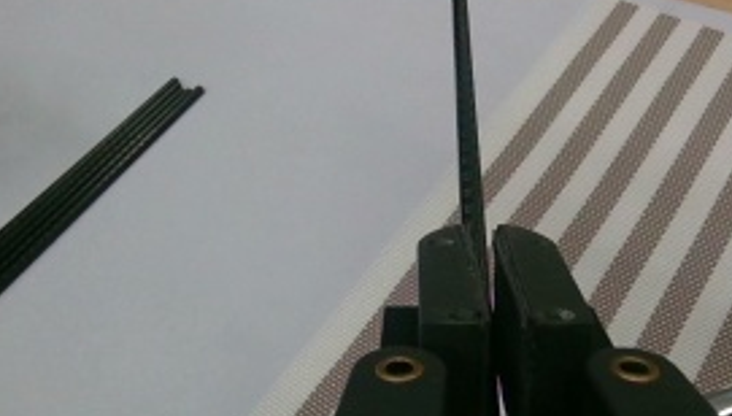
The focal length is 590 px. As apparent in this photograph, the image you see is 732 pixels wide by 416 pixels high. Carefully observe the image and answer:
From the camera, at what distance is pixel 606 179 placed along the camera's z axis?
9.52 inches

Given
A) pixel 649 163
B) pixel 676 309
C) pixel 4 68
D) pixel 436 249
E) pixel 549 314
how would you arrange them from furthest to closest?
pixel 4 68 → pixel 649 163 → pixel 676 309 → pixel 436 249 → pixel 549 314

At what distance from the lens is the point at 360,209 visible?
10.32 inches

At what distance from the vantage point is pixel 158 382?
23.7cm

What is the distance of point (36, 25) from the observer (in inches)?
16.00

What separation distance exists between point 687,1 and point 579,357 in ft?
0.95

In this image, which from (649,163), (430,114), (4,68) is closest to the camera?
(649,163)

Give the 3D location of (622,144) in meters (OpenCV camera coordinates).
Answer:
(0.114, -0.028, 0.250)

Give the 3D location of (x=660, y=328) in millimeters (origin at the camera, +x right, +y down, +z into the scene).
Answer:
(107, 44, 201)

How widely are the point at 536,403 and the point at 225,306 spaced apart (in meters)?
0.20

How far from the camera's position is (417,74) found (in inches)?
11.93

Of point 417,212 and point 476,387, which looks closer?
point 476,387

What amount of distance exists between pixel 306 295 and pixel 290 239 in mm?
30

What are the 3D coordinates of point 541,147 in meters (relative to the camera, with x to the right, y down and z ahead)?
(0.079, -0.027, 0.259)

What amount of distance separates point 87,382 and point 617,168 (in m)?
0.24

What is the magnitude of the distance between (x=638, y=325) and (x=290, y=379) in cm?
13.2

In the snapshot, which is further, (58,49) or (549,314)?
(58,49)

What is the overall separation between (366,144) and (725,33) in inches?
7.26

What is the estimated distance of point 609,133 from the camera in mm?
255

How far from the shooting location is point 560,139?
25.9cm

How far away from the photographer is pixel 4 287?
28.3cm

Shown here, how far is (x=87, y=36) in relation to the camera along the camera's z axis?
386mm

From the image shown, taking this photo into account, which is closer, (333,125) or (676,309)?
(676,309)
